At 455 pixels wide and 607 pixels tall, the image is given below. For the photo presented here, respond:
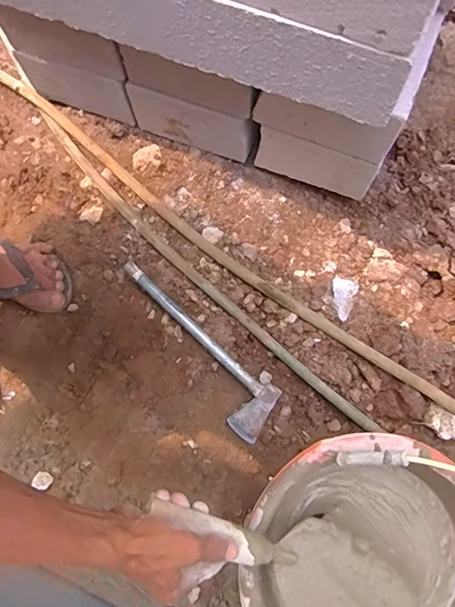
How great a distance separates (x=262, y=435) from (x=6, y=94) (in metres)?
0.762

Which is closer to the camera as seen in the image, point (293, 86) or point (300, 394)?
point (293, 86)

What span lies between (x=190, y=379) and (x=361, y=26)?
528mm

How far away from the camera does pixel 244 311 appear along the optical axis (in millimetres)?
714

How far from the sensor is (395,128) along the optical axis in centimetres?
54.9

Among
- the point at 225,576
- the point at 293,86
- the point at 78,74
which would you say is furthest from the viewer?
the point at 78,74

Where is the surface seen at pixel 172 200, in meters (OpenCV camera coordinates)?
(-0.093, -0.172, 0.738)

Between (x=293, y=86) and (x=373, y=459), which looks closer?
(x=373, y=459)

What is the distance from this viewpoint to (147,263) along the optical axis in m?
0.737

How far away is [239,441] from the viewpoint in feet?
2.290

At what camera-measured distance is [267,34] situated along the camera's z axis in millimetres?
467

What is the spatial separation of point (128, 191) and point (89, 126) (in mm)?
144

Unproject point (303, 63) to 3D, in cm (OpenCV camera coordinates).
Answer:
(8.3, -26.4, 48.0)

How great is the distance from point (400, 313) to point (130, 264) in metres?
0.445

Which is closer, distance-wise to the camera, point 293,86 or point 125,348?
point 293,86

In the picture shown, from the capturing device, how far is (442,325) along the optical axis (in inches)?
27.73

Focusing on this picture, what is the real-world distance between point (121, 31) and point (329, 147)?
1.023 ft

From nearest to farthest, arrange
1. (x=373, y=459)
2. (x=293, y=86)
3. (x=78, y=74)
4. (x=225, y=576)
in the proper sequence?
(x=373, y=459)
(x=293, y=86)
(x=225, y=576)
(x=78, y=74)

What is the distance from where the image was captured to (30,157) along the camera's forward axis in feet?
2.572

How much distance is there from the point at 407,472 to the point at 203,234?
1.499 ft

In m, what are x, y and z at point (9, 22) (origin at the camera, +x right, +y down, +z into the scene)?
(-0.314, -0.404, 0.635)

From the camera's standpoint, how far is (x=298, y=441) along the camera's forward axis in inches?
27.11

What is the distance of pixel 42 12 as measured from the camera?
0.572 meters
